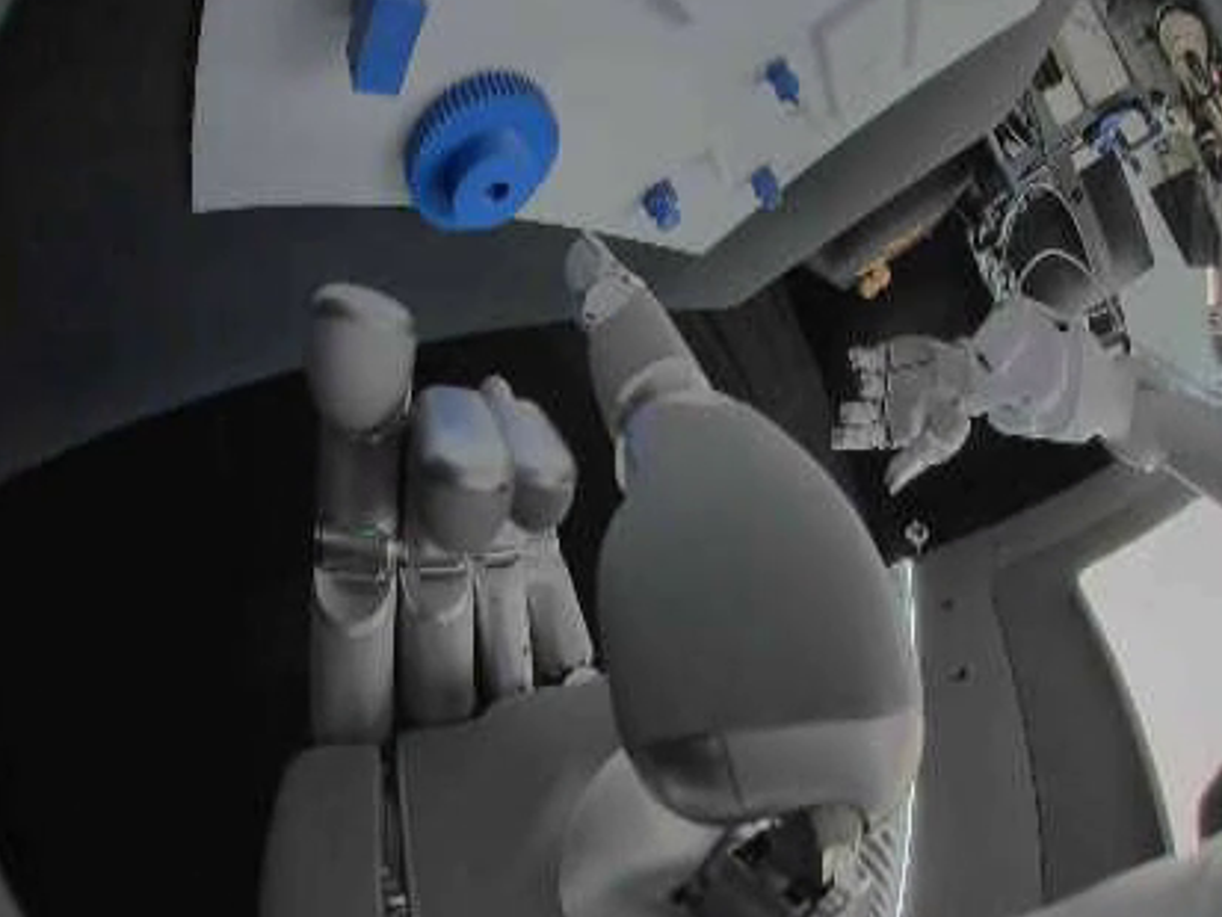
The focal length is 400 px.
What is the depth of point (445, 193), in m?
0.132
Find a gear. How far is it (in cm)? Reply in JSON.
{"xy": [480, 149], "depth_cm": 11.8}
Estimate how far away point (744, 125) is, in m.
0.200
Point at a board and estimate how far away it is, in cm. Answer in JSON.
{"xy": [611, 4], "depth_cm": 10.4}
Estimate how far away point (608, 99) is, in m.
0.145
